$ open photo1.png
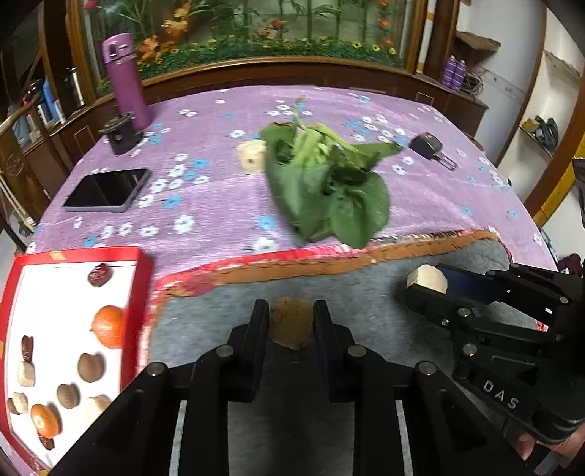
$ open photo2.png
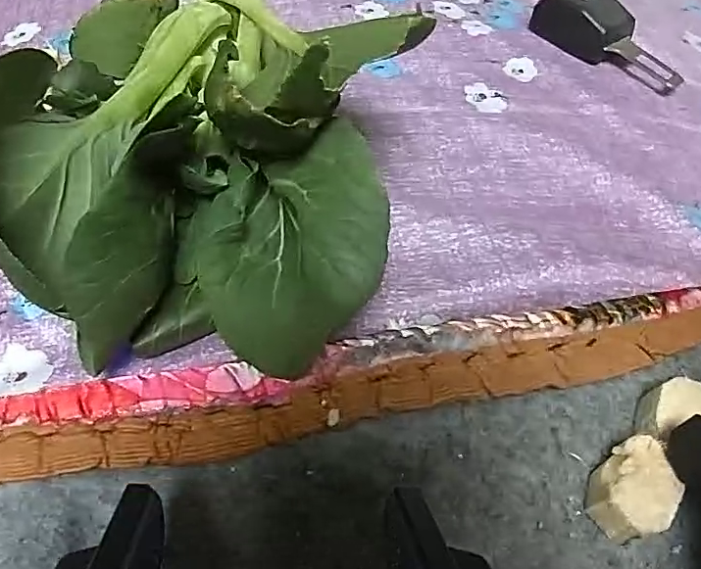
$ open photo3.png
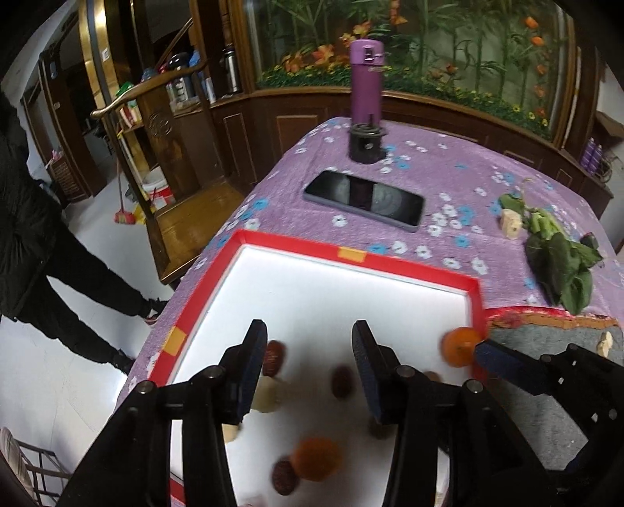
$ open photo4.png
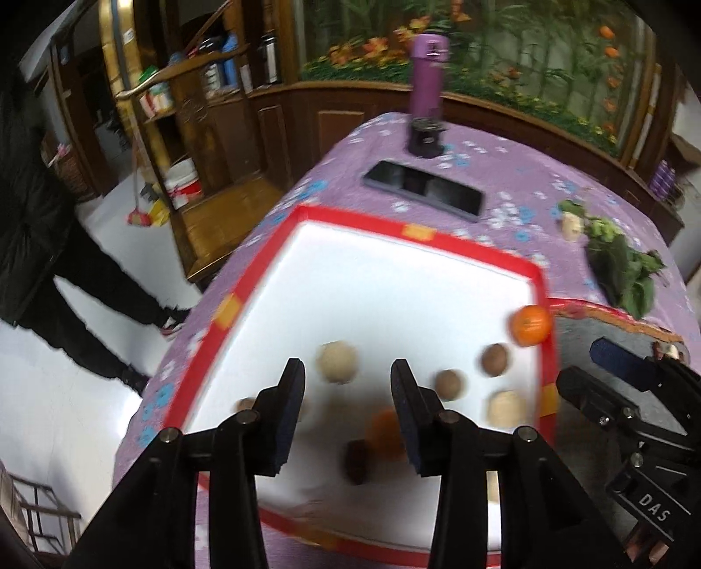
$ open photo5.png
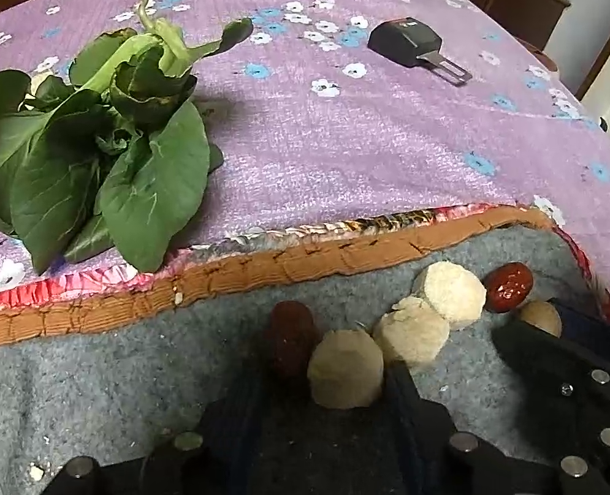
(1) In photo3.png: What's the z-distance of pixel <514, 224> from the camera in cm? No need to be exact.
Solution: 24cm.
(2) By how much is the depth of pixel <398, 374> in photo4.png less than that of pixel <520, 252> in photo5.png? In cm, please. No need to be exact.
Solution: 5cm.
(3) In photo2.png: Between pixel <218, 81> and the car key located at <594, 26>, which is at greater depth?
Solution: The car key located at <594, 26>.
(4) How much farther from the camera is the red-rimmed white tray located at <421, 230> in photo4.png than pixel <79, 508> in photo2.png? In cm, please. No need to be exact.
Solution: 11cm.
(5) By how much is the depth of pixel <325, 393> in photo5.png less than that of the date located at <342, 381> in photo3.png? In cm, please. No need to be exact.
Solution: 6cm.
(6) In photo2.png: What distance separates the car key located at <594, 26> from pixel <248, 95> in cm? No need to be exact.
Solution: 22cm.
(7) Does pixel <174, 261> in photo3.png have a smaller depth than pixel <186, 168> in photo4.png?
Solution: Yes.
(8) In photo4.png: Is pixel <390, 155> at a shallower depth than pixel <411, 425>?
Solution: No.
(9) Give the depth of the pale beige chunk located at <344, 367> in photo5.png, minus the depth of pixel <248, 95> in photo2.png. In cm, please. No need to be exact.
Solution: -3cm.
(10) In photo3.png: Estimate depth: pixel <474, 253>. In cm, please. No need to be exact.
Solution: 24cm.
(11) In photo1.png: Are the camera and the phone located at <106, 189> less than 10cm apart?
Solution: No.
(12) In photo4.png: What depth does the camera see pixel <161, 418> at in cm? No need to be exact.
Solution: 15cm.
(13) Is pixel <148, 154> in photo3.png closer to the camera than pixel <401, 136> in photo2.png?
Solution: No.
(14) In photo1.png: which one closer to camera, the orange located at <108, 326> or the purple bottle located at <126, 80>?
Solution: The orange.
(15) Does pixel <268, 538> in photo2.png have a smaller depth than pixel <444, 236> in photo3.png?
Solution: Yes.
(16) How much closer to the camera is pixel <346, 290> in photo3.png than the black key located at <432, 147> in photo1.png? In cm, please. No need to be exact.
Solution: 7cm.
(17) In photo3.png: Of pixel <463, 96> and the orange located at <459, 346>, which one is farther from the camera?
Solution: Pixel <463, 96>.
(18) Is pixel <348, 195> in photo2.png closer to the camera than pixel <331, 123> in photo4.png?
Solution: Yes.
